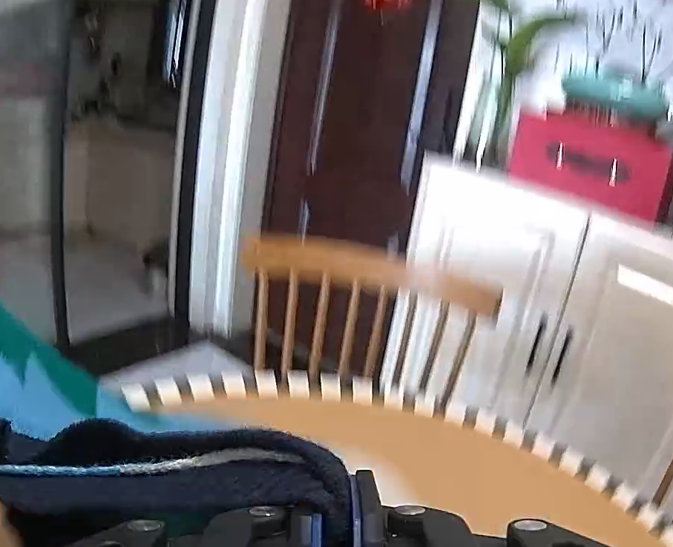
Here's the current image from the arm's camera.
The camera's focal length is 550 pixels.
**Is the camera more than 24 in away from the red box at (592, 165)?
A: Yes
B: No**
A

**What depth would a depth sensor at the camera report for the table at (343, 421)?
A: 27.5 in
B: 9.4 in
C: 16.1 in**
A

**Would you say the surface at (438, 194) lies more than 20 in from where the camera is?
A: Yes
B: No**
A

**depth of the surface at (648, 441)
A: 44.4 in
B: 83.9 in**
A

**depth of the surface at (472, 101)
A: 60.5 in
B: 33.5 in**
A

